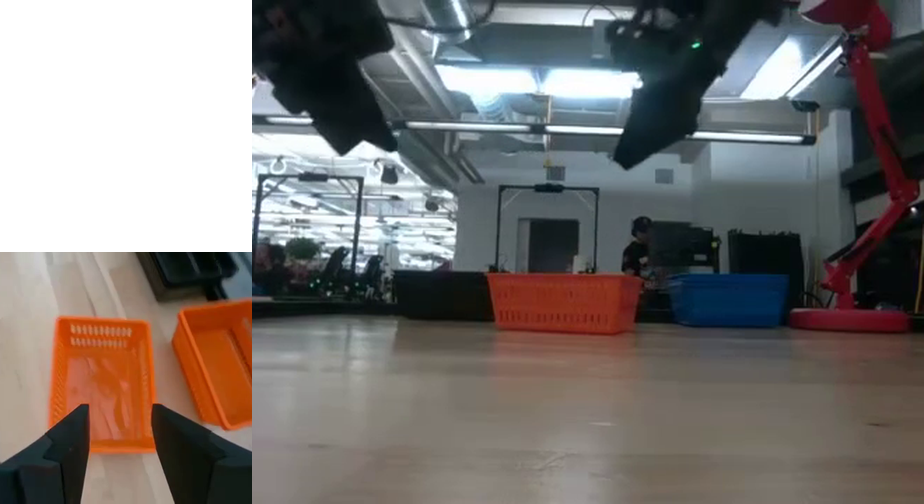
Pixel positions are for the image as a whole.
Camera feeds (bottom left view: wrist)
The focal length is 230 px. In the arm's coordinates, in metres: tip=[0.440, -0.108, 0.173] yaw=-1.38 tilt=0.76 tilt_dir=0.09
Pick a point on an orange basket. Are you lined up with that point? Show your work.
Orange basket: at (239, 365)
Where the gripper would land if it went straight down: (95, 452)
Offset right in the image ≈ 0.218 m
Offset up in the image ≈ 0.129 m
Image right, in the arm's axes = (cos(yaw), sin(yaw)) = (cos(-1.38), sin(-1.38)) = (0.190, -0.982)
Image up, in the arm's axes = (-sin(yaw), cos(yaw)) = (0.982, 0.190)
Move = offset right * image right + offset up * image up = 0.218 * (0.190, -0.982) + 0.129 * (0.982, 0.190) = (0.168, -0.190) m
Goal = tip + move = (0.440, -0.108) + (0.168, -0.190) = (0.608, -0.298) m
Length of the move = sqrt(0.168^2 + (-0.190)^2) = 0.254 m
Lined up (within 0.02 m)? 0.254 >= 0.02, so no
